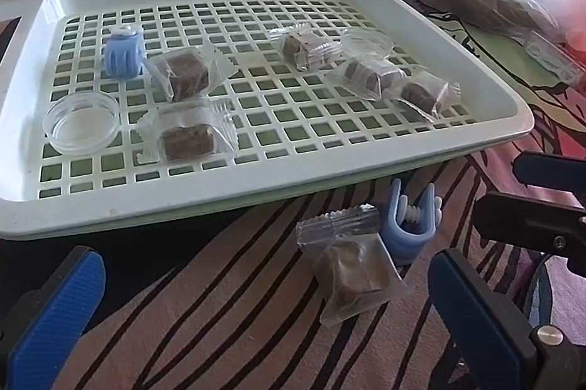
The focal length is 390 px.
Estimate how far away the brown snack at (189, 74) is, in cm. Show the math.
Actual size ≈ 2.3 cm
Edges: (168, 79), (208, 71)
Apparent size = √((208 − 168)² + (79 − 71)²) = 41 px
Depth = focal length × actual size / apparent size = 390 × 2.3 / 41 = 21.9 cm
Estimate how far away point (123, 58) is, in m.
0.213
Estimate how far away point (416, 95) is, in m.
0.218
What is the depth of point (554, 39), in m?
0.352
